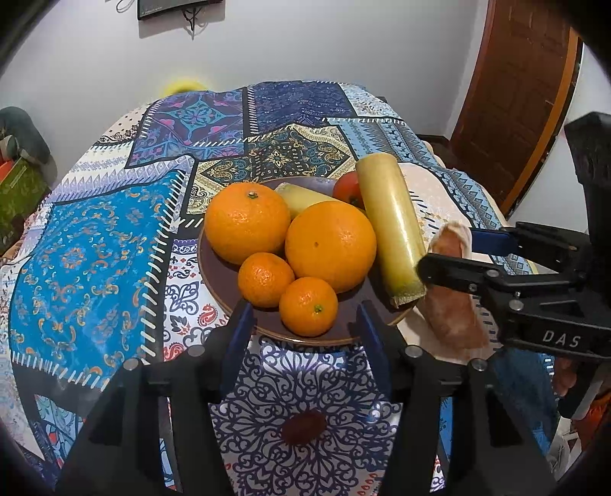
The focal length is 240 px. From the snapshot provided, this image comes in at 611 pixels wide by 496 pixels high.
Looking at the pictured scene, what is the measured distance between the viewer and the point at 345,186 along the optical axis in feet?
0.685

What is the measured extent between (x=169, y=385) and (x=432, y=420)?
0.083 metres

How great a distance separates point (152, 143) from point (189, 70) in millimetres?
894

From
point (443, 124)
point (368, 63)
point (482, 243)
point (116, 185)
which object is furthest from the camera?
point (443, 124)

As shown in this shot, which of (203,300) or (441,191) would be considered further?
(441,191)

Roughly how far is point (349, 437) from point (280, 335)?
0.084m

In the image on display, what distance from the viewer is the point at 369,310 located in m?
0.107

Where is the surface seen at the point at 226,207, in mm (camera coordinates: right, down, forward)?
(-55, -26, 154)

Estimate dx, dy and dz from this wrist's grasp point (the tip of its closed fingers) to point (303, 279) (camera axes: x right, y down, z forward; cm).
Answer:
(-0.2, -1.6, 0.3)

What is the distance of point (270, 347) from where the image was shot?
0.485ft

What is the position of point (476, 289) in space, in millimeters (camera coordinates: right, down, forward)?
(85, 22, 94)

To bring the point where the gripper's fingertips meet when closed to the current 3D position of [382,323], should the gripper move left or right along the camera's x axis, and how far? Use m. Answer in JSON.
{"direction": "right", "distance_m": 0.034}

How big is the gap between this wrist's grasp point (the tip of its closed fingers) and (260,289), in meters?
0.030

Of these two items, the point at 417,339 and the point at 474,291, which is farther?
the point at 417,339

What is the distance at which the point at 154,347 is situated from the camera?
12.6cm

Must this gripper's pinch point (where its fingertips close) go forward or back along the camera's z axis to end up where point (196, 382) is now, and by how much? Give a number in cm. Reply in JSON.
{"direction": "back", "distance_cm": 7.1}

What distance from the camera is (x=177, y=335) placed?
142 mm

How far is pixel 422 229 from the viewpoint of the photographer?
230 millimetres

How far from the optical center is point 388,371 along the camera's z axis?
0.229 ft

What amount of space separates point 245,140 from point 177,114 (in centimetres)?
15.7

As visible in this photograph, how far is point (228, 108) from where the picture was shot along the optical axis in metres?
0.384

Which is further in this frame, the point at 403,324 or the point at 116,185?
the point at 116,185

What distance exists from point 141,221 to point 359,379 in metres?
0.253

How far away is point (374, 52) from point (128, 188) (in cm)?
147.3

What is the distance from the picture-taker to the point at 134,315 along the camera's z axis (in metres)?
0.137

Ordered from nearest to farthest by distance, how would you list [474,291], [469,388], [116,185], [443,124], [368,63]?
[469,388]
[474,291]
[116,185]
[368,63]
[443,124]

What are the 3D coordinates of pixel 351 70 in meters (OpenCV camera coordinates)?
(0.264, -1.031, 1.078)
